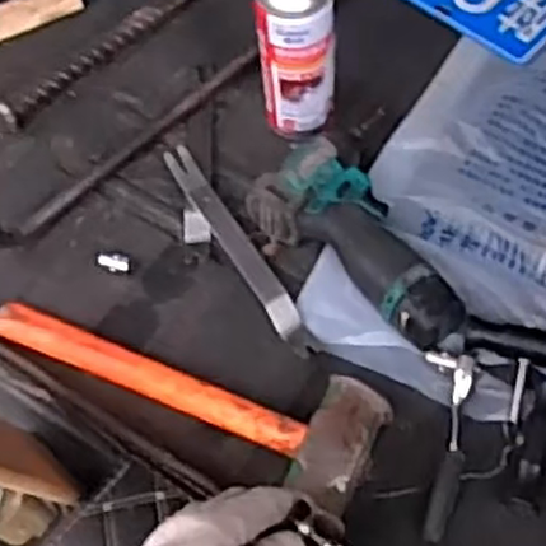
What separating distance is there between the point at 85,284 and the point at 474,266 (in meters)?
0.33

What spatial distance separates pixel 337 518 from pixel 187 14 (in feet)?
1.76

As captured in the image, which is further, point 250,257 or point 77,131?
point 77,131

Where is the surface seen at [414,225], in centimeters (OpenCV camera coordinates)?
(12.4, -4.1, 81.1)

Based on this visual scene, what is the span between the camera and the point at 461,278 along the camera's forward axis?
2.555 ft

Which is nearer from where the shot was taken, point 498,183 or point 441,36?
point 498,183

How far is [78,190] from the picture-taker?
857 mm

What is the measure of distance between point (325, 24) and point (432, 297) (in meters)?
0.24

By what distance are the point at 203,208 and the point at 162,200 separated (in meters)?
0.04

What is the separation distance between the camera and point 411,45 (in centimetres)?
95.1

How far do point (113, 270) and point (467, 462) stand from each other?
32.8cm

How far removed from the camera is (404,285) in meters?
0.73

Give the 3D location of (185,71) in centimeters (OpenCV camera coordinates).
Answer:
(-8.5, -19.7, 91.6)

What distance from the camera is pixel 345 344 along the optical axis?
0.76 metres

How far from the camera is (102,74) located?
0.91 metres

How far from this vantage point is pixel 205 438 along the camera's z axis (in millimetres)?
735

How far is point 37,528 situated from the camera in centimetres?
71.5

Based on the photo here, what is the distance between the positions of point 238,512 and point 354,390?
158mm

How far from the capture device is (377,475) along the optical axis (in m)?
0.73

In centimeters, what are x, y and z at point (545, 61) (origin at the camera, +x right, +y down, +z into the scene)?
(26.6, -20.6, 89.0)
